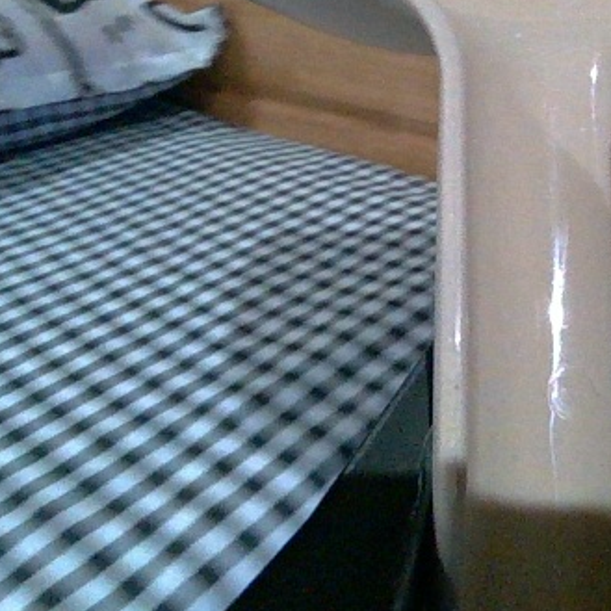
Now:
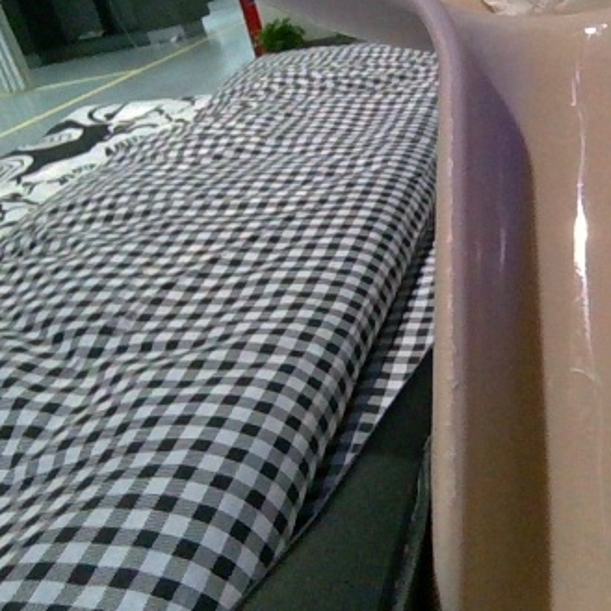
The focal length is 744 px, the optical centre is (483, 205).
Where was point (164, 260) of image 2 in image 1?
out of view
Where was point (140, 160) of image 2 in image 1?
out of view
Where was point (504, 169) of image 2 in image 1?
moved
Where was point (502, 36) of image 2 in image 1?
moved
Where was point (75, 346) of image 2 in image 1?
out of view
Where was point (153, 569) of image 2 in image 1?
out of view
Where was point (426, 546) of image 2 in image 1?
on the gripper
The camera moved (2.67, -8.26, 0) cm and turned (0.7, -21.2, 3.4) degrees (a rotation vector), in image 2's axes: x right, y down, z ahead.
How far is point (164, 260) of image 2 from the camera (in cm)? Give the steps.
Match in image 1: out of view, so can't triangulate
Estimated depth ≈ 70.3 cm
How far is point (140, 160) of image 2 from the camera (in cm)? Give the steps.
Match in image 1: out of view, so can't triangulate
Estimated depth ≈ 104.1 cm
